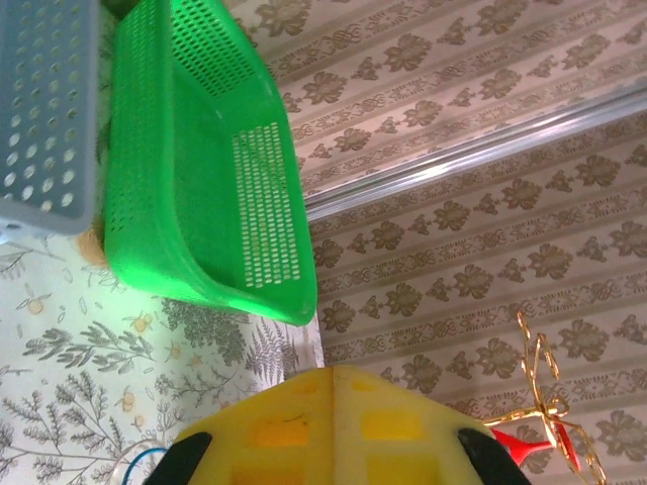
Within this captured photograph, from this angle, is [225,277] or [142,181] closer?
[142,181]

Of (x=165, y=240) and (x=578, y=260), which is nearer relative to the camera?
(x=165, y=240)

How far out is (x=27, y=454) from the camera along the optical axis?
22.8 centimetres

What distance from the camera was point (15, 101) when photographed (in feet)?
0.861

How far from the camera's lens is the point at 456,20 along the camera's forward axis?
547 mm

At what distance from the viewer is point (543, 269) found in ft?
2.281

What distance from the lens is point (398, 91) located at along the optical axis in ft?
2.131

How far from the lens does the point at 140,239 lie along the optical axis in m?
0.288

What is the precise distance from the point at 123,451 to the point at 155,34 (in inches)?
13.34

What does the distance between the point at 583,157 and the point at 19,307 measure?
0.859 meters

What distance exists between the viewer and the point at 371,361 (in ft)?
2.453

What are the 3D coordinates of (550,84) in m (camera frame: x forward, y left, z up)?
(0.685, -0.393, 0.279)

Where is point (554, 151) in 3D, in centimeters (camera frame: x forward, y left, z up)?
(75.8, -44.2, 17.9)

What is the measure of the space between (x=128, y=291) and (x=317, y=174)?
0.543 meters

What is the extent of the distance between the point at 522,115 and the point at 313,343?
0.580m

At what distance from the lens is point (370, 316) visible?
779 millimetres

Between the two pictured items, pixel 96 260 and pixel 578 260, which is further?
pixel 578 260

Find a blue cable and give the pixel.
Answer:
(132,464)
